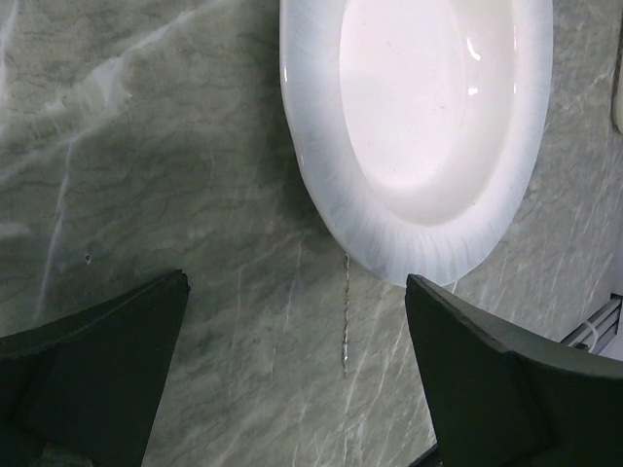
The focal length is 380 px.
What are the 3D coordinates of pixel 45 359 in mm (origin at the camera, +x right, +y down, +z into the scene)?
(-50, 23, 71)

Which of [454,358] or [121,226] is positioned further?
[121,226]

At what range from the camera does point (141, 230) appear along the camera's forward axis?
0.14 meters

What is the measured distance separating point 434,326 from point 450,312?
1.3 centimetres

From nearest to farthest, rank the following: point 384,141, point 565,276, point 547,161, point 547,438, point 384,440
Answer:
point 547,438, point 384,141, point 384,440, point 547,161, point 565,276

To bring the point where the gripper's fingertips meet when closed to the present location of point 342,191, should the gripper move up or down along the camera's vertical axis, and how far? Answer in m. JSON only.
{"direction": "up", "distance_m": 0.035}

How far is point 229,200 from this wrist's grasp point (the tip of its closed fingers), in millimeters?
45

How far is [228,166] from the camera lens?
0.518ft

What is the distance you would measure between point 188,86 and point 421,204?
13.4 cm

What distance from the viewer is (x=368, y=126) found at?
191mm

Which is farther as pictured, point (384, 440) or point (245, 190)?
point (384, 440)

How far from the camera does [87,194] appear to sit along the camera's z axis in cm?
12.7

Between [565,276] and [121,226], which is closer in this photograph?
[121,226]

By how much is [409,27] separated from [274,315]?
0.534ft

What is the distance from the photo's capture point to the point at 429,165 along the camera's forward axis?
0.739 feet

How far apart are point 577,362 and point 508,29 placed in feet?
0.71

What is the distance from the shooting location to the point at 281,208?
7.00 inches

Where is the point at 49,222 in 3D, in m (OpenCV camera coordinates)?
(-0.085, -0.004, 0.122)

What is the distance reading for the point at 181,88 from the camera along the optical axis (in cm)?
14.1

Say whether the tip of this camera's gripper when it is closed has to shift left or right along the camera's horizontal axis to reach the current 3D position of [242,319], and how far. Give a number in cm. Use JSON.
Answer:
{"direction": "left", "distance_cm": 2.5}

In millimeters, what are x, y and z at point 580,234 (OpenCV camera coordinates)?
(332, -1, 462)

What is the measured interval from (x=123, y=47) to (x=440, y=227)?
164mm

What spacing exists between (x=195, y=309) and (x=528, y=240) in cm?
32.9

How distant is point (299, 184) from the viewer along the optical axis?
0.18m

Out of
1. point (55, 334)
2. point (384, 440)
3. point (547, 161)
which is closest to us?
point (55, 334)

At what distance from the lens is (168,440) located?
16.3 cm

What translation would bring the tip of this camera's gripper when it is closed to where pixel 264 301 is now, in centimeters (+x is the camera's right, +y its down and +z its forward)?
(-1.6, 1.3, 3.2)
